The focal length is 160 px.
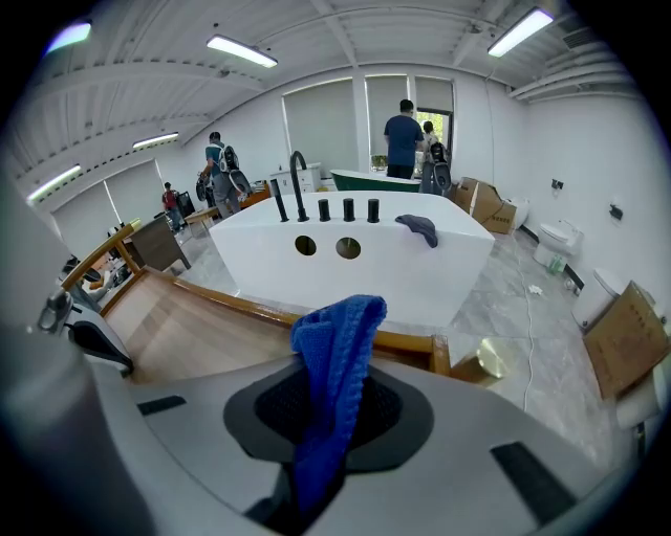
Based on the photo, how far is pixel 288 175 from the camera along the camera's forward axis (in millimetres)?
2912

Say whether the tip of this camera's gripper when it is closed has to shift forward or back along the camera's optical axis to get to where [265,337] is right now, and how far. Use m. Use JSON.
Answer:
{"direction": "forward", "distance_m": 0.030}

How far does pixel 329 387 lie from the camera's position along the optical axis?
0.073 metres

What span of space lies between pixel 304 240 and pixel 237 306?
61.9 cm

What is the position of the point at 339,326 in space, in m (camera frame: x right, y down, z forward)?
(0.004, 0.027, 0.085)

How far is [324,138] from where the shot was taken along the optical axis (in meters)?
2.763

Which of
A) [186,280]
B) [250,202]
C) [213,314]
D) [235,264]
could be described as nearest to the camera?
[213,314]

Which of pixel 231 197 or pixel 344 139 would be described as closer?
pixel 231 197

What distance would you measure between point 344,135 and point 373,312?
3.929 m

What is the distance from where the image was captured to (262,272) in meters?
0.958

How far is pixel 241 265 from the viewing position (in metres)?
0.970

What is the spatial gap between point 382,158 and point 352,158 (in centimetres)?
63.1

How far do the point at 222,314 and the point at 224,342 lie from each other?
1.63 inches

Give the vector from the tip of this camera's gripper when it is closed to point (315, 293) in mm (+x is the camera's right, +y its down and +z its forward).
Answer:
(-94, 44, 835)

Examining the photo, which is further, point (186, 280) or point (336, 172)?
point (336, 172)

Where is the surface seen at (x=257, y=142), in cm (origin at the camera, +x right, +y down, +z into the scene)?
(-178.3, -322.8, 293.2)

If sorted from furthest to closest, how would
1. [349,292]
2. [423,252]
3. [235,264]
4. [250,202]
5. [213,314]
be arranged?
1. [250,202]
2. [235,264]
3. [349,292]
4. [423,252]
5. [213,314]

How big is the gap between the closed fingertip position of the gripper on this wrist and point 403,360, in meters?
0.065

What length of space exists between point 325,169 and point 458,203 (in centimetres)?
277.7

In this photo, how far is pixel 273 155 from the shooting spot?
10.163 feet

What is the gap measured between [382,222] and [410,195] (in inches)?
23.80

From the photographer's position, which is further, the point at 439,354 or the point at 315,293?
the point at 315,293

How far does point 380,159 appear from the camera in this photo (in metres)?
2.884

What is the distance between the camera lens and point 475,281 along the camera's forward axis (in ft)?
1.904

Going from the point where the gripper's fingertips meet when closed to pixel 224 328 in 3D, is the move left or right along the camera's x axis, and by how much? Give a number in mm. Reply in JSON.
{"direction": "left", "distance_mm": 106}

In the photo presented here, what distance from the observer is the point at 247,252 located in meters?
0.880

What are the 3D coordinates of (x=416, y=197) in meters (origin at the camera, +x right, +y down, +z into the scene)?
(0.559, -0.531, 0.915)
